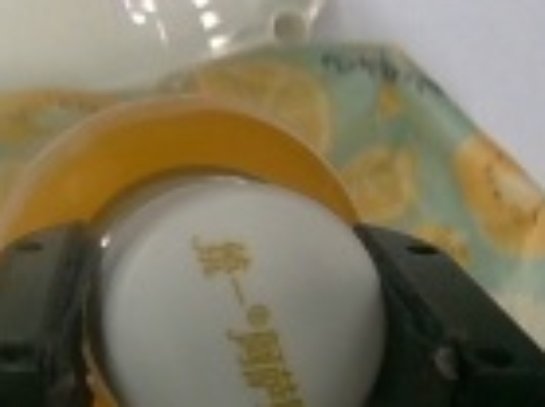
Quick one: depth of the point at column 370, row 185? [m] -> About 0.314 meters from the camera.
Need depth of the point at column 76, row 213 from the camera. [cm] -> Somewhere near 12.2 centimeters.
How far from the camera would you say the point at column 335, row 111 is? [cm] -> I'd estimate 28.9 centimeters.
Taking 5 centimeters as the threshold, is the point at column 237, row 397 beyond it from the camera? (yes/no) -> yes
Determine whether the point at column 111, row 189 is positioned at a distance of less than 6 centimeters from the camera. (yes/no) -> no
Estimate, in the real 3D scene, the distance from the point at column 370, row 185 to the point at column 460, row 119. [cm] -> approx 3.9 centimeters
